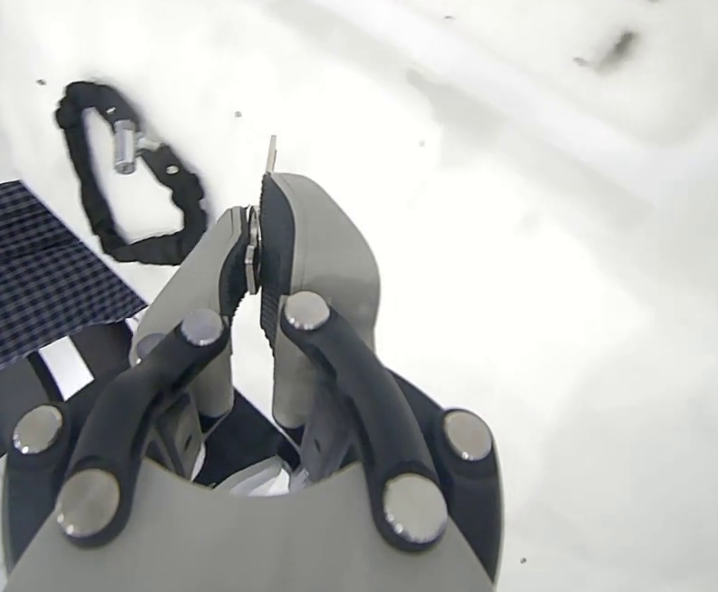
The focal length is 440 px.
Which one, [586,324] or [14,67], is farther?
[14,67]

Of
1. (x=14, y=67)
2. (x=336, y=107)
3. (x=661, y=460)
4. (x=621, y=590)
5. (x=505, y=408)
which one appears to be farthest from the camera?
(x=14, y=67)

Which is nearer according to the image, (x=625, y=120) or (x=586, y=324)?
(x=625, y=120)

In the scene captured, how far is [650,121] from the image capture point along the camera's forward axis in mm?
155

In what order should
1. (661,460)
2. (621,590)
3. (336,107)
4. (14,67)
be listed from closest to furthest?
(336,107), (661,460), (621,590), (14,67)

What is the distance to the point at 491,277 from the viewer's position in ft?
0.859

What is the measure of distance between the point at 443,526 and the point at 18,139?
2.213 ft

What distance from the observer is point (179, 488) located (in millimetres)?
63

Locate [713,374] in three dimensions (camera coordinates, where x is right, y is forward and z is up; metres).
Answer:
(0.162, 0.232, -0.036)

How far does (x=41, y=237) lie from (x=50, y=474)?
94.3 centimetres

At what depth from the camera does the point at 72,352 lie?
52.27 inches

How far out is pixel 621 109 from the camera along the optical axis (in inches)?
6.20

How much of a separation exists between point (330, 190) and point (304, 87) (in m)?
0.069

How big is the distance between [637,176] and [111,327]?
45.14 inches

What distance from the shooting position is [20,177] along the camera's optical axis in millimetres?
536

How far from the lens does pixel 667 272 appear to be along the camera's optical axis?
217 mm

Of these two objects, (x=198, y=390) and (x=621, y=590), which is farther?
(x=621, y=590)

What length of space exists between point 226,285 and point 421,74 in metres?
0.173

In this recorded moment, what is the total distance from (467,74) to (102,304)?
881mm

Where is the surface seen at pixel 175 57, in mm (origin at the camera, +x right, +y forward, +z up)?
(-138, 282, 178)

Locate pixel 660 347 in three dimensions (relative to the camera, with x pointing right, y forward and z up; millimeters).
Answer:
(142, 238, -24)

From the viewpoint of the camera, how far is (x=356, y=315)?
0.100 meters

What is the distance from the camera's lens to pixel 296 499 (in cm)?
6.5
